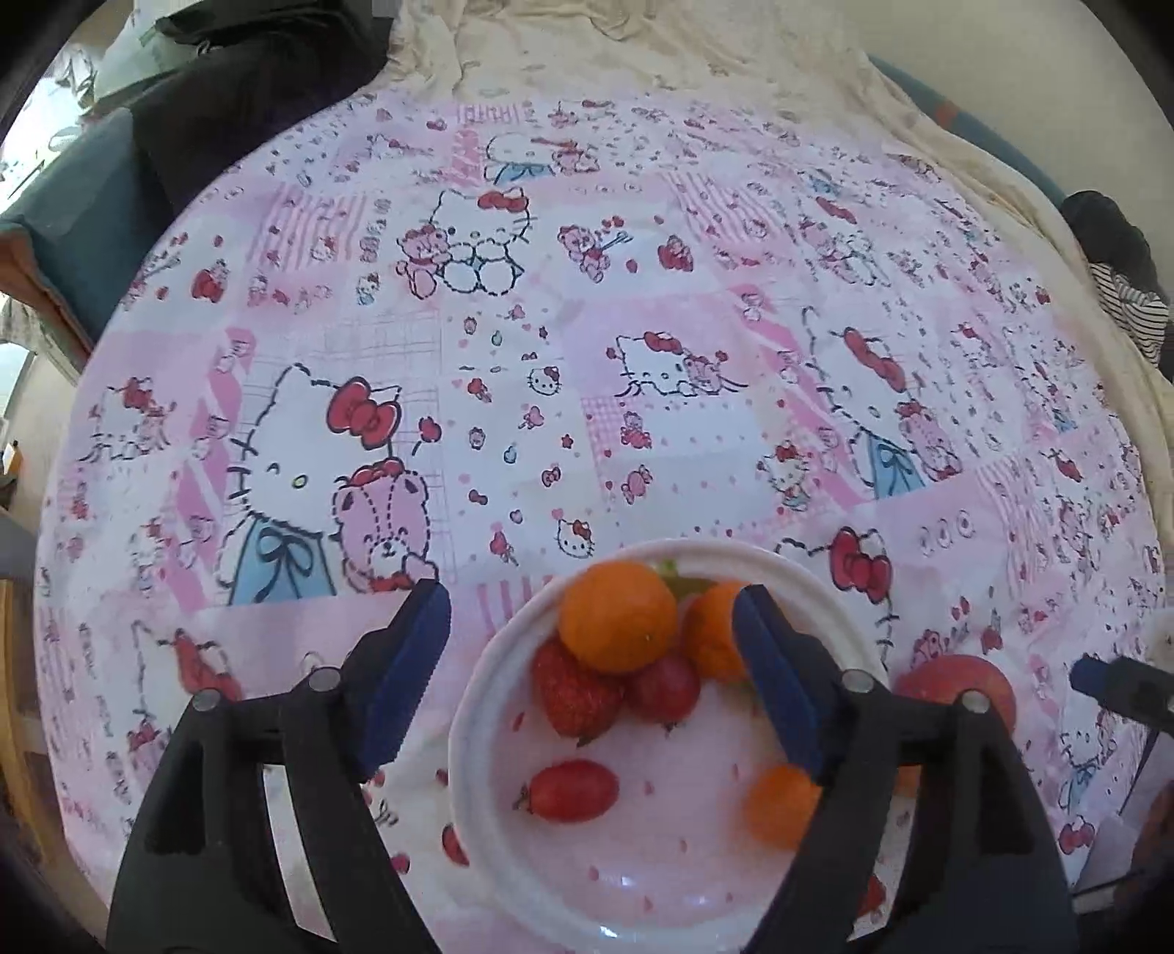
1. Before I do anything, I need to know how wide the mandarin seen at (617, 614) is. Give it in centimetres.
It's about 4.3 centimetres across.
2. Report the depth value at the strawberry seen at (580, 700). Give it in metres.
Close to 0.154 metres.
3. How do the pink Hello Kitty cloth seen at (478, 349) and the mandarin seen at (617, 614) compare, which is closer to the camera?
It's the mandarin.
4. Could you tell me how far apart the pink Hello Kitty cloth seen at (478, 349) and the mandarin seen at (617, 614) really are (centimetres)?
15.6 centimetres or so.
